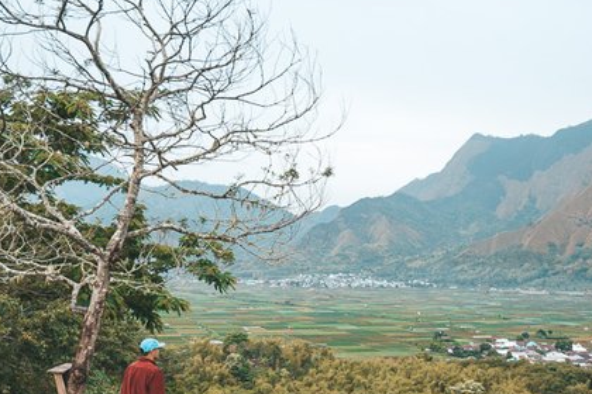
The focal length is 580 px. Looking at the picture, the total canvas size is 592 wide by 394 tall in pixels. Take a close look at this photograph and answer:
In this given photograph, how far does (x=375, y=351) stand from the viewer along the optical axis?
4800 centimetres

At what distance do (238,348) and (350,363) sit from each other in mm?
5529

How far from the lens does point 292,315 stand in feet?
252

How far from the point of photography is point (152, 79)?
5188 mm

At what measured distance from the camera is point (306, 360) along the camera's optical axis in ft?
90.3

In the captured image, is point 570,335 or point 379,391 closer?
point 379,391

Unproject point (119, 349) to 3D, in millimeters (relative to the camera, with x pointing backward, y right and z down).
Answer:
(-12214, -3590, 3175)

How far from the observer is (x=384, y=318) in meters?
75.9

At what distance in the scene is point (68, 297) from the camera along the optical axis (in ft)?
34.1

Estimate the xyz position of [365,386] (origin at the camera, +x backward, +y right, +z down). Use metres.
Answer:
(-23.48, 2.93, 7.92)

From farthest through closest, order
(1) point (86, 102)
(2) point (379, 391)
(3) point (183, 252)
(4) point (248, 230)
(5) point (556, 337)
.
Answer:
(5) point (556, 337) → (2) point (379, 391) → (1) point (86, 102) → (3) point (183, 252) → (4) point (248, 230)

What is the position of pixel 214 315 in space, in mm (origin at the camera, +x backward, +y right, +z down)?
(-73443, -9945, 15096)

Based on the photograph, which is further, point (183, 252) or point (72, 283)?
point (183, 252)

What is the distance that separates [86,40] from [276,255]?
2372 mm

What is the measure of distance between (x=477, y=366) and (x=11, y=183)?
81.4 feet

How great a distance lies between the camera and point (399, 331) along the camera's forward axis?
204 ft

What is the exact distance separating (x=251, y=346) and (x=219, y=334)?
2410 centimetres

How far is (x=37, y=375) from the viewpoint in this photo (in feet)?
30.9

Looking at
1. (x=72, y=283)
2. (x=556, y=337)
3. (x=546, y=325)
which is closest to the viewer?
(x=72, y=283)

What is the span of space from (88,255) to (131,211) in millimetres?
812

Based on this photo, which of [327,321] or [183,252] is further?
[327,321]

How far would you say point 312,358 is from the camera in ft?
91.2

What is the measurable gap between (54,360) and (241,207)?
19.4 feet
